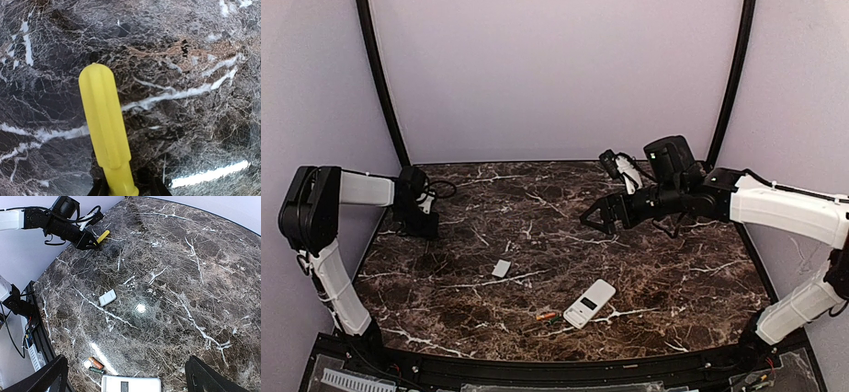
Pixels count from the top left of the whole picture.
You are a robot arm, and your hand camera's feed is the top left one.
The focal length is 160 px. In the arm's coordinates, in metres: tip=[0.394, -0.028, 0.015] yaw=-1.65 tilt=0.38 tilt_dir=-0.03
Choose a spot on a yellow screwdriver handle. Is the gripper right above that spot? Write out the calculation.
Yellow screwdriver handle: at (104, 138)
Spot straight below the gripper: (129, 184)
Gap right in the image ≈ -0.011 m
Gap up in the image ≈ 0.037 m
Image right, in the arm's axes = (cos(yaw), sin(yaw)) = (cos(-1.65), sin(-1.65)) = (-0.079, -0.997)
Image up, in the arm's axes = (-sin(yaw), cos(yaw)) = (0.997, -0.079)
Move = gap right * image right + gap up * image up = -0.011 * (-0.079, -0.997) + 0.037 * (0.997, -0.079) = (0.038, 0.008) m
Target = tip + move = (0.394, -0.028) + (0.038, 0.008) = (0.432, -0.020) m
Distance to move = sqrt(0.038^2 + 0.008^2) = 0.039 m
Lined up (within 0.02 m)? 0.039 >= 0.02, so no
